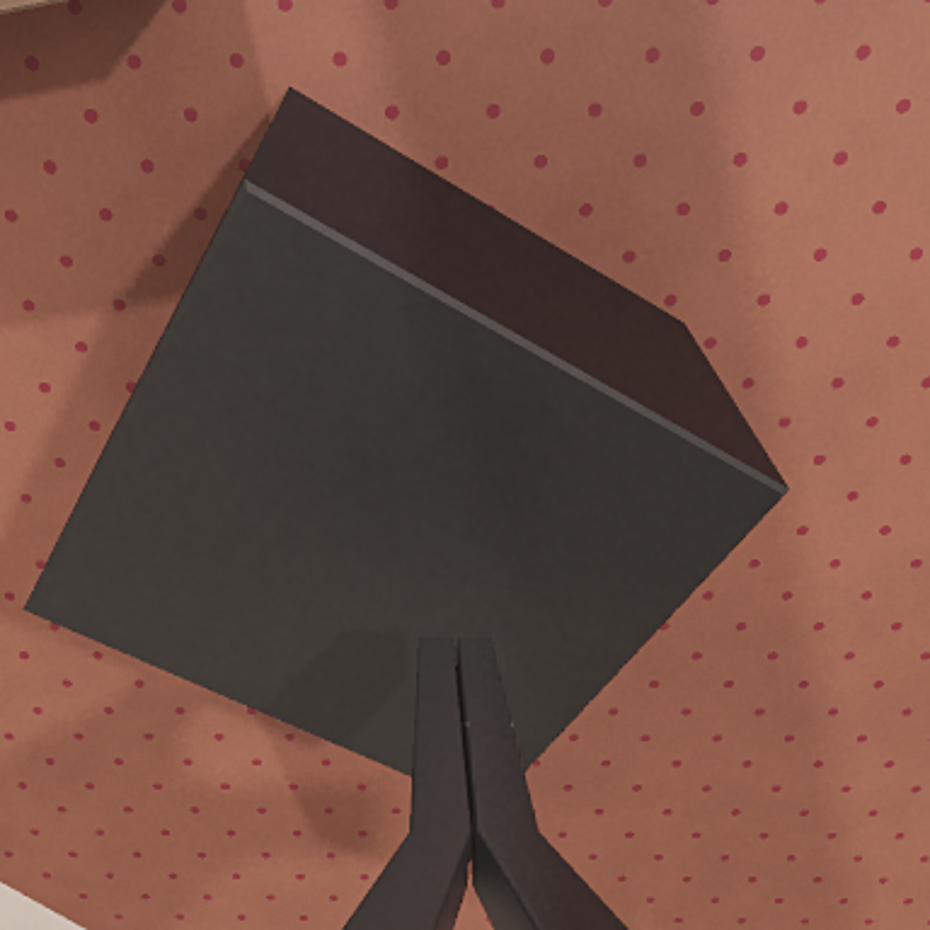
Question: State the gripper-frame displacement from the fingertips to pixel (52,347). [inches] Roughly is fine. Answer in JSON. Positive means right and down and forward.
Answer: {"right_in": -3, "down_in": 0, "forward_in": 3}

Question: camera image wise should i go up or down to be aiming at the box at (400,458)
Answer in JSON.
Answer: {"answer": "up"}

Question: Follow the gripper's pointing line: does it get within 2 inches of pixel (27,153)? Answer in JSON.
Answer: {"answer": false}

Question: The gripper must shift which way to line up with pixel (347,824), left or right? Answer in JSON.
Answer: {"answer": "left"}

